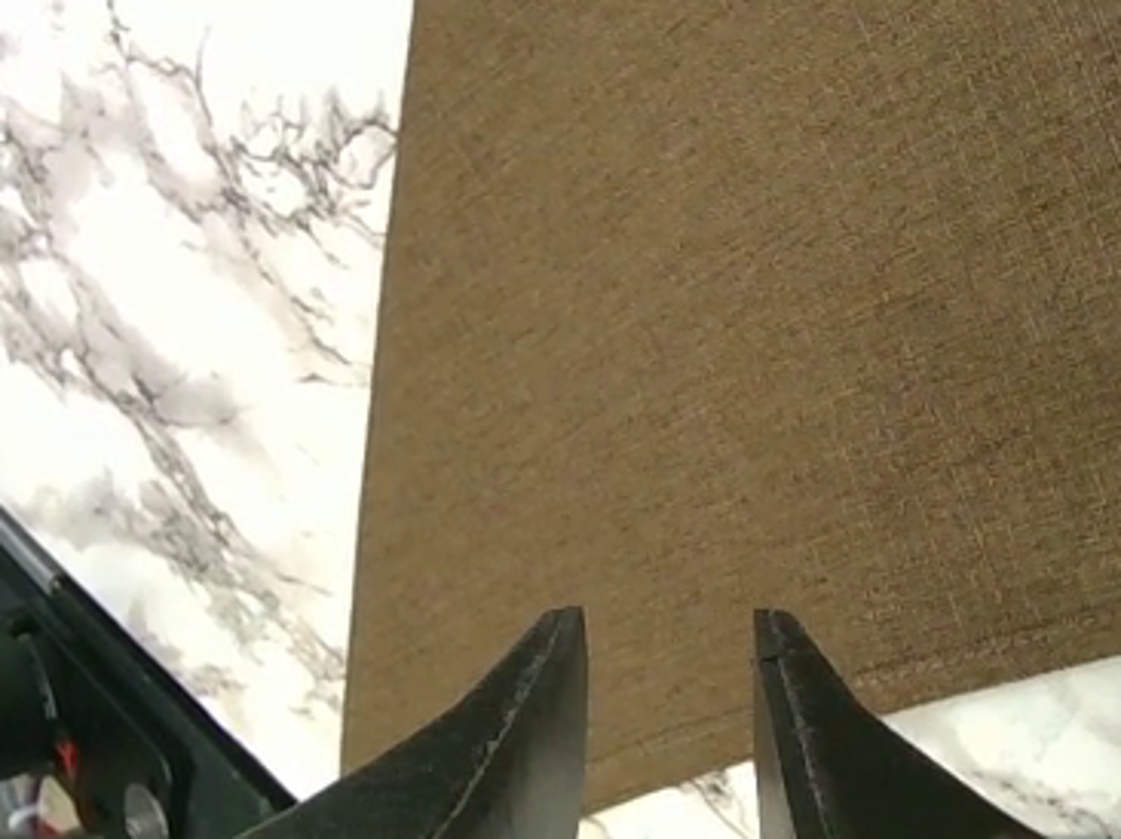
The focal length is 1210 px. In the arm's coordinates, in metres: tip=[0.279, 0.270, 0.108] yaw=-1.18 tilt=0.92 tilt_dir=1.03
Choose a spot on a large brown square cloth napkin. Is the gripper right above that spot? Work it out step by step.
Large brown square cloth napkin: pixel (1018, 212)
Going straight down, the gripper lands at: (989, 517)
Gap right in the picture ~ 0.005 m
Gap up in the picture ~ 0.053 m
Picture right, in the arm's axes = (cos(yaw), sin(yaw)) = (cos(-1.18), sin(-1.18)) = (0.381, -0.925)
Picture up, in the arm's axes = (-sin(yaw), cos(yaw)) = (0.925, 0.381)
Move = gap right * picture right + gap up * picture up = 0.005 * (0.381, -0.925) + 0.053 * (0.925, 0.381) = (0.051, 0.016) m
Goal = tip + move = (0.279, 0.270) + (0.051, 0.016) = (0.330, 0.286) m
Length of the move = sqrt(0.051**2 + 0.016**2) = 0.053 m
Lined up (within 0.02 m)? 0.053 >= 0.02, so no
